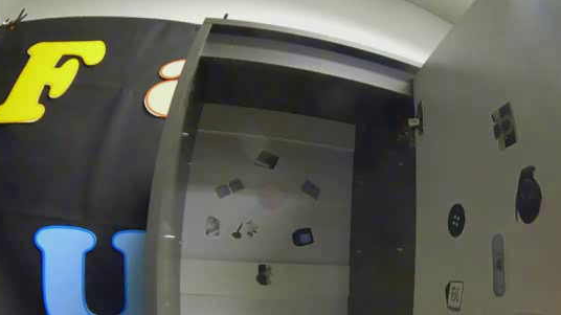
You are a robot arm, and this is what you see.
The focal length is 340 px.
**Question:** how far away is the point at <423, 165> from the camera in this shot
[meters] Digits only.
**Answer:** 0.463

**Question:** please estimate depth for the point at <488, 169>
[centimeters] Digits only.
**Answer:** 31.7

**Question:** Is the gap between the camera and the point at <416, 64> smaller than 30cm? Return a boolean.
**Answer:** false

